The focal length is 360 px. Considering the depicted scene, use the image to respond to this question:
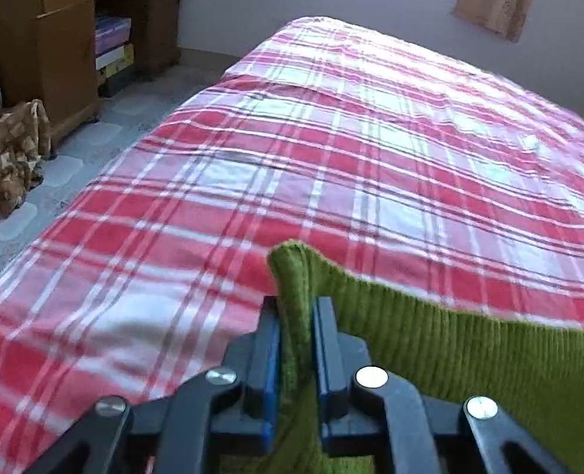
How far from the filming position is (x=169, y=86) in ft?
5.792

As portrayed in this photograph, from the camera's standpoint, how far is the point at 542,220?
1.279 ft

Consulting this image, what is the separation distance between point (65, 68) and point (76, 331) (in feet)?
4.510

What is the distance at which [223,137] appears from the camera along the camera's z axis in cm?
37.6

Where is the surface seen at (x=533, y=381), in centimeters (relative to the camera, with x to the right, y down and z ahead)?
(12.4, 7.7, 14.6)

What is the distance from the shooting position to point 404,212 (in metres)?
0.333

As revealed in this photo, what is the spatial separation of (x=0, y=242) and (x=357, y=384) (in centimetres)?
126.7

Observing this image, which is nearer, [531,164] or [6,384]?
[6,384]

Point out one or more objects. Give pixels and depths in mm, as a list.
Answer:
- brown wooden desk [71,21]: 990 mm
- bed [365,145]: 413 mm
- green knitted sweater [542,380]: 145 mm

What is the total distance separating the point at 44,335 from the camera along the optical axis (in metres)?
0.182

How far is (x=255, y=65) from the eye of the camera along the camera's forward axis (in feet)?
1.900

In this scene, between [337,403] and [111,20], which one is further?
[111,20]

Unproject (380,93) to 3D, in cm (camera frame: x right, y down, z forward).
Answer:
(15.2, -24.4, 57.2)

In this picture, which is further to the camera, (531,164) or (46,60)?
(46,60)

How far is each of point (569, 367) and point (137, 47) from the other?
207.4 centimetres

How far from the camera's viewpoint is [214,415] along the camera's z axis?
7.1 cm

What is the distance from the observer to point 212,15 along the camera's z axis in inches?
70.19

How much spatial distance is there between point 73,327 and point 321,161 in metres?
0.276
